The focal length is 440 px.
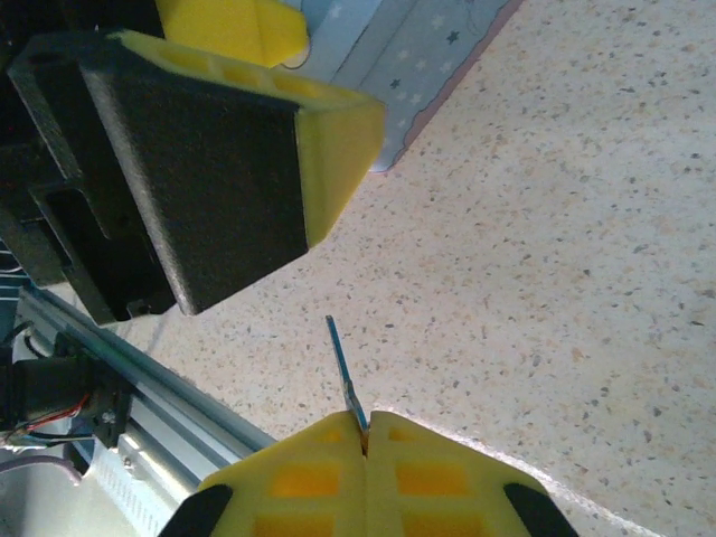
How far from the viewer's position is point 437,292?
0.741ft

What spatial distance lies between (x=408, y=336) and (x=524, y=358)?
6.2 cm

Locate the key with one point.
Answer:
(345,363)

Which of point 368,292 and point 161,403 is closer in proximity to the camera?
point 368,292

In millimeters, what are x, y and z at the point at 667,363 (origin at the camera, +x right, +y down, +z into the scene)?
(116, 34, 163)

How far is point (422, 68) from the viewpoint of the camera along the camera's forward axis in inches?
8.03

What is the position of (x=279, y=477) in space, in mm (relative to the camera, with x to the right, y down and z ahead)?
(-13, 33, 70)

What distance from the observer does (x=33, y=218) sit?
10.2cm

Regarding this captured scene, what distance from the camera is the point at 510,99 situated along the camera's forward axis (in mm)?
209

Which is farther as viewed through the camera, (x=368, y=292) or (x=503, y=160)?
(x=368, y=292)

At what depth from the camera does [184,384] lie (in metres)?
0.373

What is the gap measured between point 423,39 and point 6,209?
0.551ft

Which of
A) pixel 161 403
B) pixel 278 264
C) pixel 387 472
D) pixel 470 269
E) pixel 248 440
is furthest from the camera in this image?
pixel 161 403

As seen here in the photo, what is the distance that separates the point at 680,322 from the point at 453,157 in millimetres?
124

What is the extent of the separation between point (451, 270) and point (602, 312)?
0.071 metres

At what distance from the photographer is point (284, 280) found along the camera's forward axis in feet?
0.986

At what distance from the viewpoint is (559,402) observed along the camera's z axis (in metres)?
0.185

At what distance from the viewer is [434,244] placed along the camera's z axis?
229 millimetres
